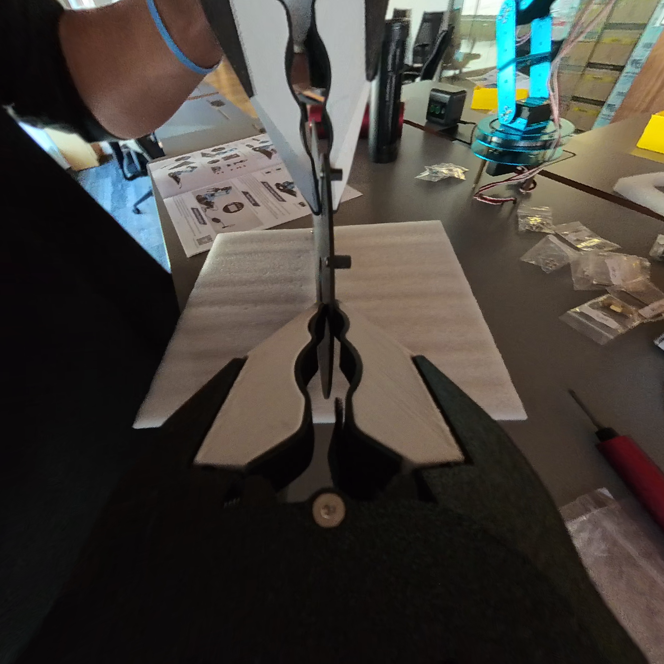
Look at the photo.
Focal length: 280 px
depth at the blue arm model near <521, 118>: 373 millimetres.
depth at the spot at pixel <599, 322>: 258 millimetres.
depth at the dark table near <538, 377>: 230 millimetres.
depth at the booklet near <222, 194>: 491 millimetres.
depth at the spot at pixel <610, 517>: 169 millimetres.
depth at the spot at pixel <510, 323>: 267 millimetres.
